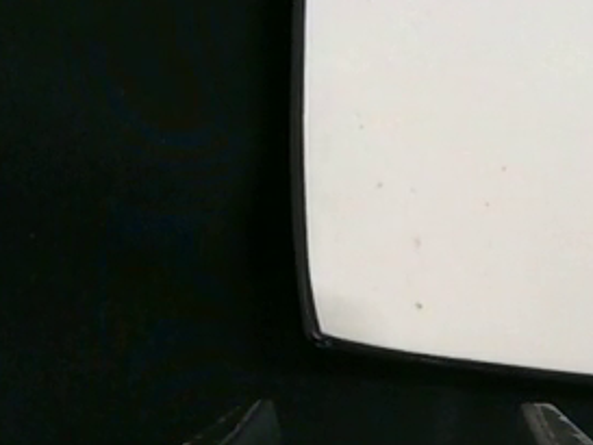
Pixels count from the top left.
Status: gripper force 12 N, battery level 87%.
[request] Which sits further from the lens, the surface at (409, 383) or the spot at pixel (589, 81)? Use a full sentence.
[reply] For the spot at pixel (589, 81) versus the surface at (409, 383), the deeper object is the spot at pixel (589, 81).
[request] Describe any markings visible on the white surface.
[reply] It has a few small, faint brownish specks scattered across it.
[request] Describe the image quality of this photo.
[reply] slightly blurry and grainy, with high contrast
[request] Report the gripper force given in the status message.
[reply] 12 N
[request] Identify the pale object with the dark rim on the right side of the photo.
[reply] a flat white panel or board
